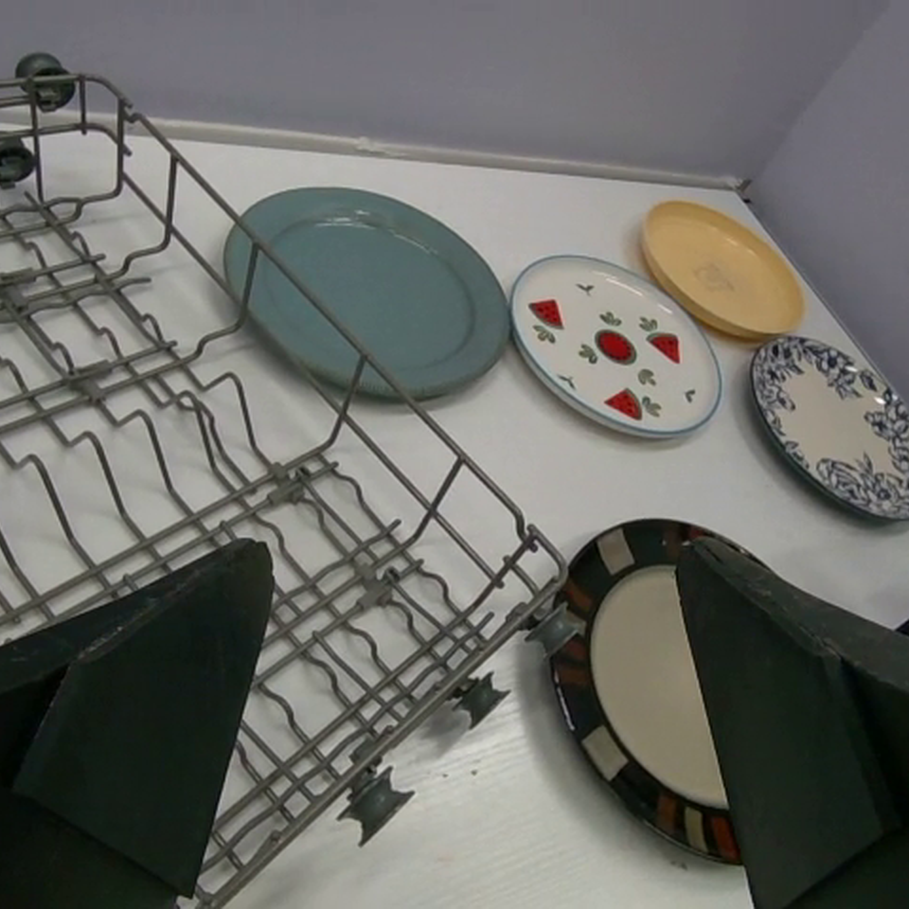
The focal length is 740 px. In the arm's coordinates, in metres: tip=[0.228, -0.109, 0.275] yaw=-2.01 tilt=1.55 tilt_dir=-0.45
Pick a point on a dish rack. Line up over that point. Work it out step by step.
Dish rack: pixel (84, 444)
Spot straight below the gripper: (285, 825)
Offset right in the image ~ -0.147 m
Offset up in the image ~ 0.190 m
Image right, in the arm's axes = (cos(yaw), sin(yaw)) = (cos(-2.01), sin(-2.01)) = (-0.425, -0.905)
Image up, in the arm's axes = (-sin(yaw), cos(yaw)) = (0.905, -0.425)
Move = offset right * image right + offset up * image up = -0.147 * (-0.425, -0.905) + 0.190 * (0.905, -0.425) = (0.234, 0.052) m
New position = tip + move = (0.228, -0.109) + (0.234, 0.052) = (0.462, -0.057) m
Distance to move = sqrt(0.234**2 + 0.052**2) = 0.240 m
Lined up before moving (within 0.02 m)? 0.240 >= 0.02, so no
